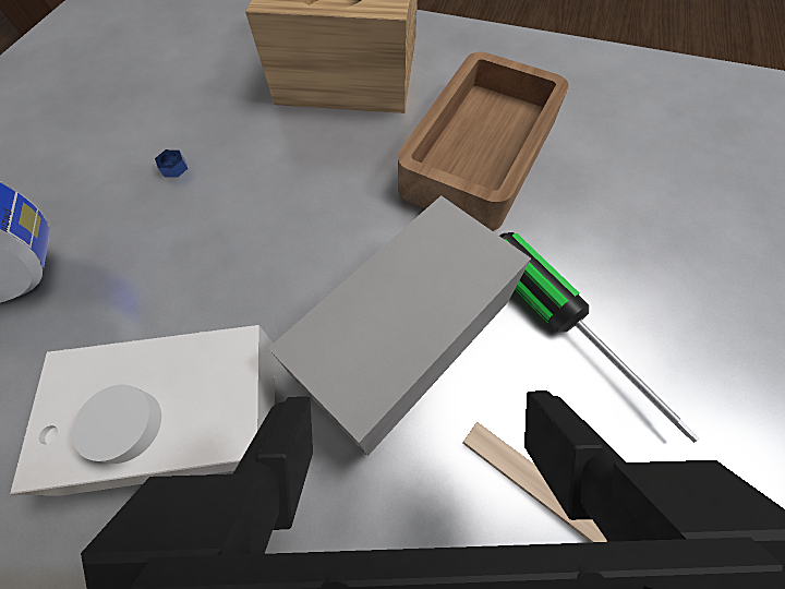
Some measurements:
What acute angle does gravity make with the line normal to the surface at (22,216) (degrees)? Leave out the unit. 87
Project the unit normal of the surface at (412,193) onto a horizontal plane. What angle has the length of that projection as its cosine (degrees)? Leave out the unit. 0
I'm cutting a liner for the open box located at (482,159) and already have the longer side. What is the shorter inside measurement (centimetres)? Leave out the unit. 5.4
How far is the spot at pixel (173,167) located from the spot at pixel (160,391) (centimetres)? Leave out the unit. 15.5
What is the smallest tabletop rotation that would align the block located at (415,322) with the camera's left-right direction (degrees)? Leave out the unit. 46
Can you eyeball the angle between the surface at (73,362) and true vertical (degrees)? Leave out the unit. 90
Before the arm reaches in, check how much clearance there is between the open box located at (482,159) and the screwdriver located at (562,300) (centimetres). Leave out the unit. 1.2
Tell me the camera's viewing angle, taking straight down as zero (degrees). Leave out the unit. 27
